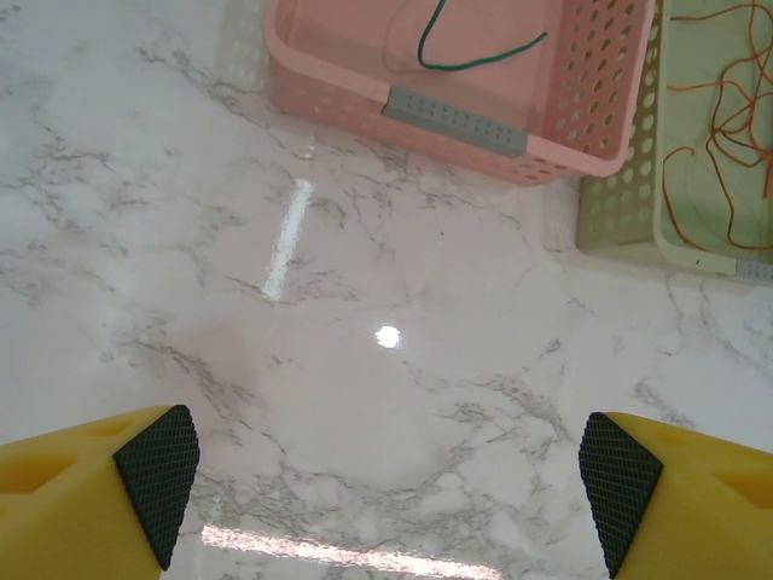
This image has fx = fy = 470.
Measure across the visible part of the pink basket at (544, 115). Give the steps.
True span: about 21.3 cm
Edges: (273, 92), (637, 92)
Apparent span = 637 - 273 = 364 px
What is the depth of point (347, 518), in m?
0.30
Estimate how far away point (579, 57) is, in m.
0.33
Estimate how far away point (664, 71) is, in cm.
28.1
